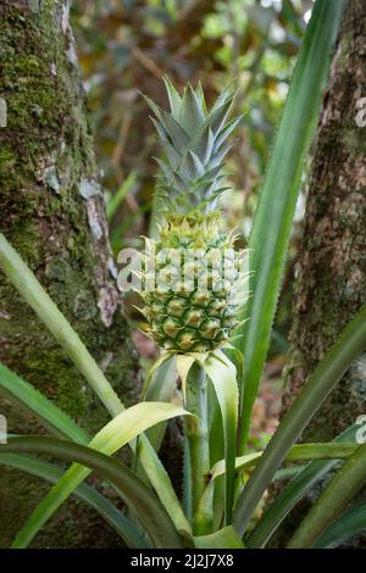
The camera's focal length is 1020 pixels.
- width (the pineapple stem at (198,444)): 2.0 cm
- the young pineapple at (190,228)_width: 7.8 cm
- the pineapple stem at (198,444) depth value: 97.4 cm
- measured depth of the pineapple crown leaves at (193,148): 93.1 cm
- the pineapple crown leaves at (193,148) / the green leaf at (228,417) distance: 24.7 cm
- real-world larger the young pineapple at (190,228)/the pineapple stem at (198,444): The young pineapple
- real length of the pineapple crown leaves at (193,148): 11.7 cm
